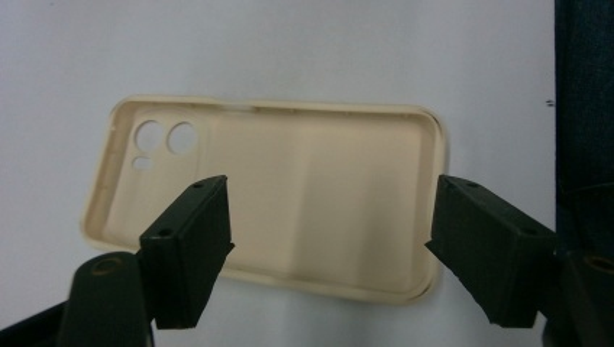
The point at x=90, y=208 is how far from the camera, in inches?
6.4 inches
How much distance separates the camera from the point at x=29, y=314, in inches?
6.5 inches
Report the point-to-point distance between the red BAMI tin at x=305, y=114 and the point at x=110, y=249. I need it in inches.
not found
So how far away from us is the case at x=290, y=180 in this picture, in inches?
5.9 inches
